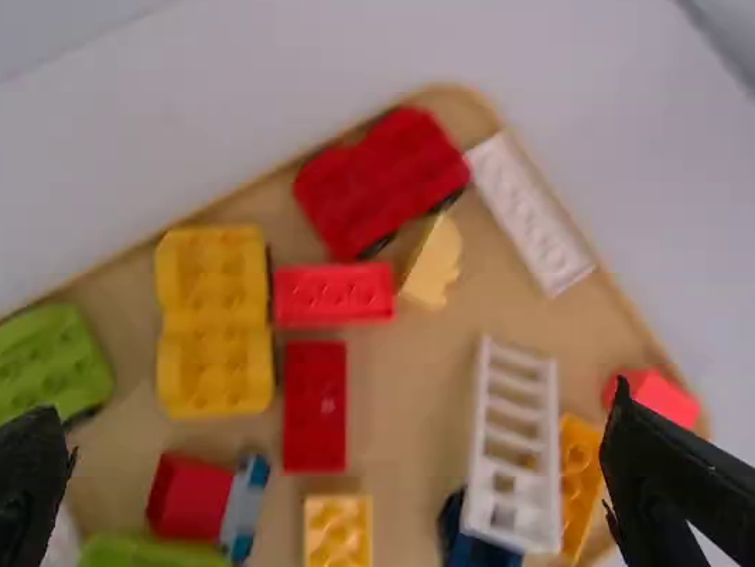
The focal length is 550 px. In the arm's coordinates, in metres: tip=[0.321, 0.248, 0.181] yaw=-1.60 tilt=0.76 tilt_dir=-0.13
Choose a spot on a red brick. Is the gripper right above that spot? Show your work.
Red brick: at (317, 407)
Spot straight below the gripper: (299, 414)
Offset right in the image ~ 0.010 m
Offset up in the image ~ 0.003 m
Image right, in the arm's axes = (cos(yaw), sin(yaw)) = (cos(-1.60), sin(-1.60)) = (-0.029, -1.000)
Image up, in the arm's axes = (-sin(yaw), cos(yaw)) = (1.000, -0.029)
Move = offset right * image right + offset up * image up = 0.010 * (-0.029, -1.000) + 0.003 * (1.000, -0.029) = (0.003, -0.010) m
Goal = tip + move = (0.321, 0.248) + (0.003, -0.010) = (0.324, 0.238) m
Length of the move = sqrt(0.003**2 + (-0.010)**2) = 0.010 m
Lined up (within 0.02 m)? 0.010 < 0.02, so yes
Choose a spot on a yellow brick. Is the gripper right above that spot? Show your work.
Yellow brick: at (335, 532)
Spot straight below the gripper: (299, 414)
Offset right in the image ~ 0.019 m
Offset up in the image ~ -0.053 m
Image right, in the arm's axes = (cos(yaw), sin(yaw)) = (cos(-1.60), sin(-1.60)) = (-0.029, -1.000)
Image up, in the arm's axes = (-sin(yaw), cos(yaw)) = (1.000, -0.029)
Move = offset right * image right + offset up * image up = 0.019 * (-0.029, -1.000) + (-0.053) * (1.000, -0.029) = (-0.054, -0.017) m
Goal = tip + move = (0.321, 0.248) + (-0.054, -0.017) = (0.267, 0.231) m
Length of the move = sqrt((-0.054)**2 + (-0.017)**2) = 0.057 m
Lined up (within 0.02 m)? 0.057 >= 0.02, so no
